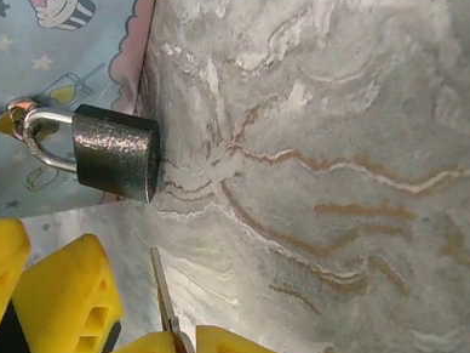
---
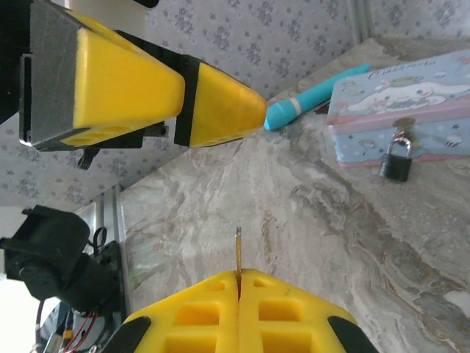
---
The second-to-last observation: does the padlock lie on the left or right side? left
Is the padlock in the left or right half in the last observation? right
